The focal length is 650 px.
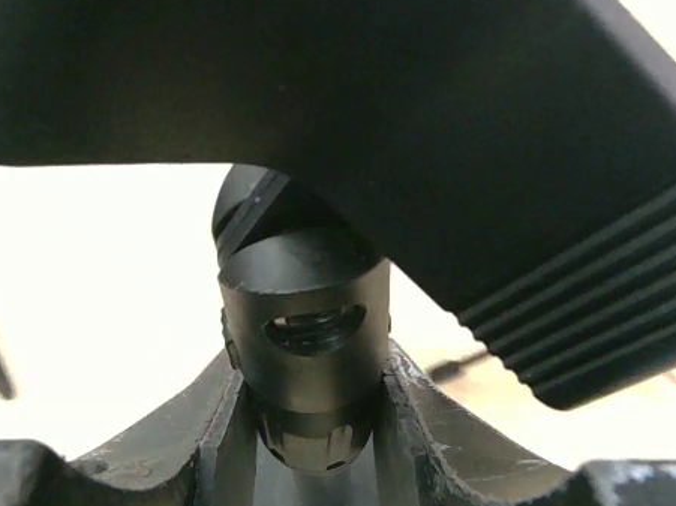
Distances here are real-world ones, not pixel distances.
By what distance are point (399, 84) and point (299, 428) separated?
68 mm

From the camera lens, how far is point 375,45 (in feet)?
0.202

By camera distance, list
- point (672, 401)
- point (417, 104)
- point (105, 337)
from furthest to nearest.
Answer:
point (105, 337), point (672, 401), point (417, 104)

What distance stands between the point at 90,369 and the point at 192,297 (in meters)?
0.088

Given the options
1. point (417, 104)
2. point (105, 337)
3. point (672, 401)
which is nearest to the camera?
point (417, 104)

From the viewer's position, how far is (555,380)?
83mm

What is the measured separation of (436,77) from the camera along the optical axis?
2.49 inches

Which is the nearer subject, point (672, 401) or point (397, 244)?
point (397, 244)

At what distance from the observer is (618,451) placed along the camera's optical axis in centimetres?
37.7

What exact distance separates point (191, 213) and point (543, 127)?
17.26 inches

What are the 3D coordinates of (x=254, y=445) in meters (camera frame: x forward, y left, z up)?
(0.121, 0.016, -0.036)

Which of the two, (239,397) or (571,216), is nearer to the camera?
(571,216)

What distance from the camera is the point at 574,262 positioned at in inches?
2.88

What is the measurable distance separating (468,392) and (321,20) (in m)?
0.373

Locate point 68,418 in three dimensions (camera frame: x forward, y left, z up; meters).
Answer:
(0.452, 0.189, -0.116)

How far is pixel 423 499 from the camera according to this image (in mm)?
77

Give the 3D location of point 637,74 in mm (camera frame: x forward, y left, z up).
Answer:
(60, -28, 17)

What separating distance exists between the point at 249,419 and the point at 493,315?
52mm

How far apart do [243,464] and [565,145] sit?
73 mm

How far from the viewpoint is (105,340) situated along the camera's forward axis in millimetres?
474

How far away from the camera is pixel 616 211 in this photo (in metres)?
0.069

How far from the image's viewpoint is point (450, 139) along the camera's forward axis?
68mm

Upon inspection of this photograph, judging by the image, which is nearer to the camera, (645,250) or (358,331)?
(645,250)
